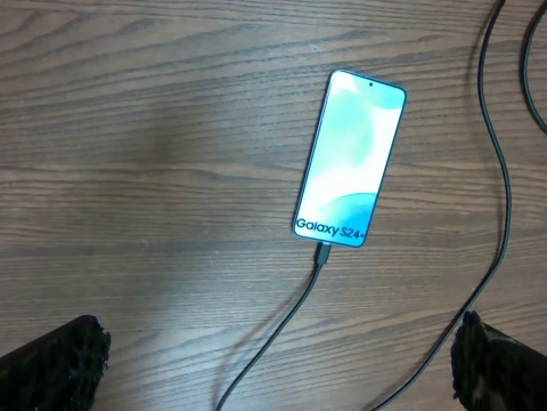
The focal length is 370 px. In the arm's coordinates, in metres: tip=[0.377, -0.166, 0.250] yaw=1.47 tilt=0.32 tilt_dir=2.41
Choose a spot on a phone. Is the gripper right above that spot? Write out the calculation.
Phone: at (364, 107)
Going straight down, the gripper lands at: (230, 188)
Gap right in the picture ≈ 0.123 m
Gap up in the picture ≈ 0.074 m
Picture right, in the arm's axes = (cos(yaw), sin(yaw)) = (cos(1.47), sin(1.47)) = (0.101, 0.995)
Picture up, in the arm's axes = (-sin(yaw), cos(yaw)) = (-0.995, 0.101)
Move = gap right · picture right + gap up · picture up = 0.123 · (0.101, 0.995) + 0.074 · (-0.995, 0.101) = (-0.061, 0.130) m
Target = tip + move = (0.377, -0.166) + (-0.061, 0.130) = (0.316, -0.036) m
Distance to move = √((-0.061)² + 0.130²) = 0.144 m
Lined up (within 0.02 m)? 0.144 ≥ 0.02, so no
